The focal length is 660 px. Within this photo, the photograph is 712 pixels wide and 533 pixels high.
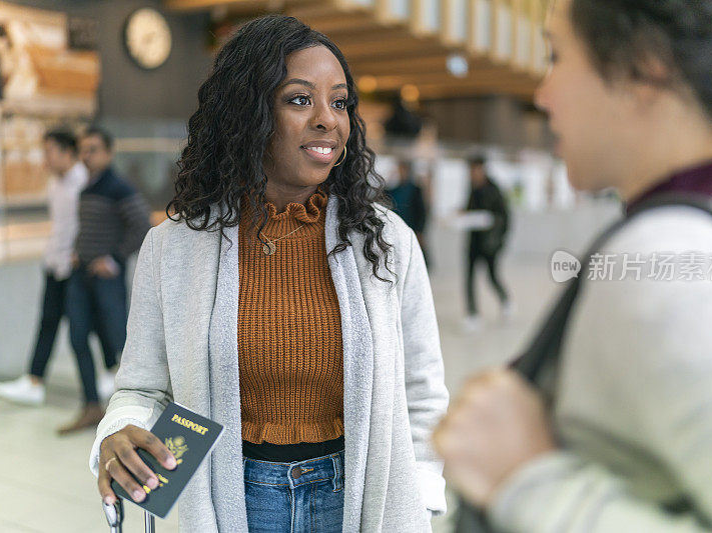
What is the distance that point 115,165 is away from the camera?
6380mm

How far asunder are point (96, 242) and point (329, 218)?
332 cm

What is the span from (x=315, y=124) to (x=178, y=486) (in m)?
0.77

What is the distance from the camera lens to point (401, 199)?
7638 millimetres

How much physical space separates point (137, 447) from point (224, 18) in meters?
8.82

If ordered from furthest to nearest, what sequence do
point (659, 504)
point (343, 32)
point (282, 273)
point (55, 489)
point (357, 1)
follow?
point (343, 32) → point (357, 1) → point (55, 489) → point (282, 273) → point (659, 504)

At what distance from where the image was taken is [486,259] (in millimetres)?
7547

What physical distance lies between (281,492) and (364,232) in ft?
1.89

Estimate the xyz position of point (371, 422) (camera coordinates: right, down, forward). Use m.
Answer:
(0.03, 0.32, 1.37)

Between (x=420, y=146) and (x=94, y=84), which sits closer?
(x=94, y=84)

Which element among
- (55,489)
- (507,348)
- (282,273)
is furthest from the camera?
(507,348)

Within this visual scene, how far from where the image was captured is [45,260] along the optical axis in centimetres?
469

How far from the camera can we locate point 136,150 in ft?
21.6

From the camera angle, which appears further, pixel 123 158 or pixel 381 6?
pixel 381 6

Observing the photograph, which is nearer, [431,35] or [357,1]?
[357,1]

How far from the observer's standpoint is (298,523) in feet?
4.48

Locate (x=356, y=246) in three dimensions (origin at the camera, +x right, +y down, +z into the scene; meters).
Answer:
(0.00, -0.04, 1.46)

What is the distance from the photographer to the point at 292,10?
801 centimetres

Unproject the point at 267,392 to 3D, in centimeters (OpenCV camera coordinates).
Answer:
(-18, 26, 138)

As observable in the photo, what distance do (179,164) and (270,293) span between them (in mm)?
372

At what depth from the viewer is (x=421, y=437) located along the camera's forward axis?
148cm

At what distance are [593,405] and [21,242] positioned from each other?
564 cm

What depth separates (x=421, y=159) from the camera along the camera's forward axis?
11070 millimetres
